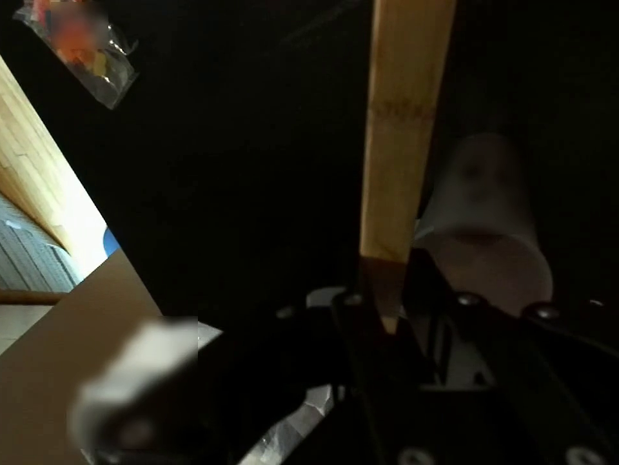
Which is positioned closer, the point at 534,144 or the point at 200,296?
the point at 534,144

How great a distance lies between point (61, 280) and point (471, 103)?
112.68 inches

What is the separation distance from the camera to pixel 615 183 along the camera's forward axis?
420 mm

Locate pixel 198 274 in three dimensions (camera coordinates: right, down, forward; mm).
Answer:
(-164, 62, 692)

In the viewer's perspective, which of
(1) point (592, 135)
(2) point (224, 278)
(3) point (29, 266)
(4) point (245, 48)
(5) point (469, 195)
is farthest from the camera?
(3) point (29, 266)

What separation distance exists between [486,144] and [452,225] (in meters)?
0.148

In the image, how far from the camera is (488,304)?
0.423 ft

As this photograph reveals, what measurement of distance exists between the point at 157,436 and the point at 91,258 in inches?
105.67

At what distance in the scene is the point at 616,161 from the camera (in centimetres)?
40.9

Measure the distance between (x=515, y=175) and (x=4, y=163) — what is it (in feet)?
8.405

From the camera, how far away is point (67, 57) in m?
0.528

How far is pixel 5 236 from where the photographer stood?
268.3cm

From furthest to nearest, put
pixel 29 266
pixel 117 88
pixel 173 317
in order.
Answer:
1. pixel 29 266
2. pixel 173 317
3. pixel 117 88

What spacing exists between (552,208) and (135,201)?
506 mm

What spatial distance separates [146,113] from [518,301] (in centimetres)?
44.2

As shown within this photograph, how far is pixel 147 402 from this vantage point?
8.8 cm

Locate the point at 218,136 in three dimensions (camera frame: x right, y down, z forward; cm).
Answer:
(-10.3, -10.9, 53.5)

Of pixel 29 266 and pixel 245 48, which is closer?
pixel 245 48

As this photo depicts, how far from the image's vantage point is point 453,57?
0.405 m

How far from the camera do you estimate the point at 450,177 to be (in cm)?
37.0

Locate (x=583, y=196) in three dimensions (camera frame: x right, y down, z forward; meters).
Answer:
(0.247, -0.033, 0.436)

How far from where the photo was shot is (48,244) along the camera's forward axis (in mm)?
2575
